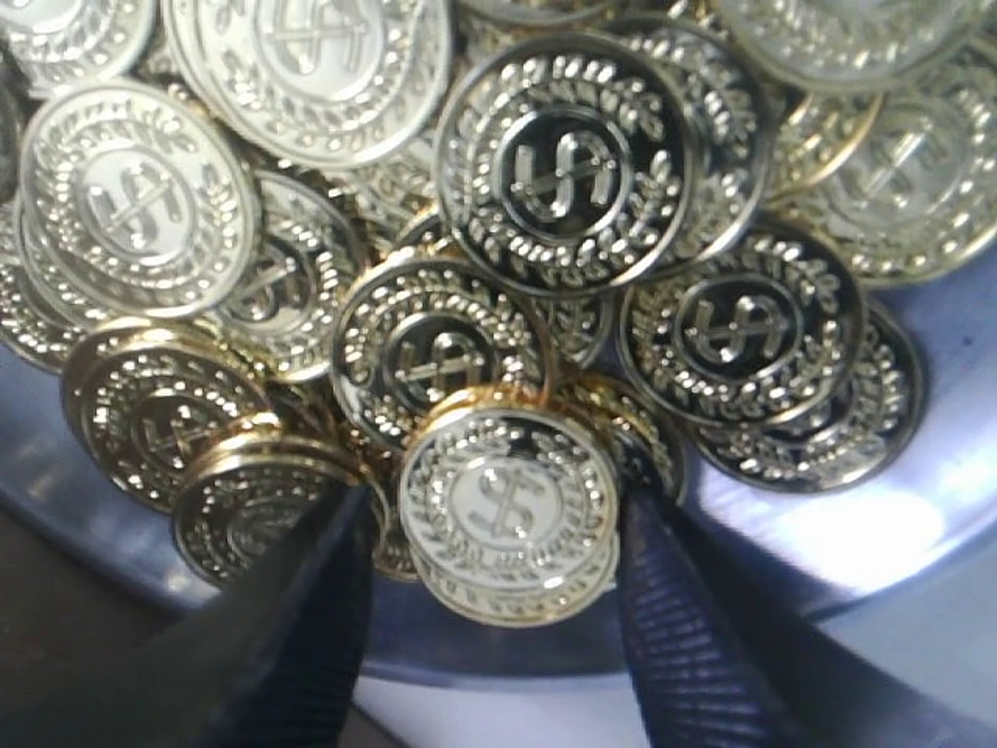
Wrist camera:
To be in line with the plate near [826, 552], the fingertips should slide 50 mm right.
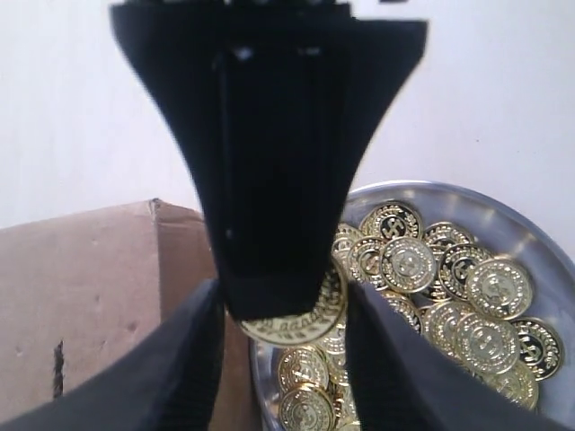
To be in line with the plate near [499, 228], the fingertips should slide 124 mm right.
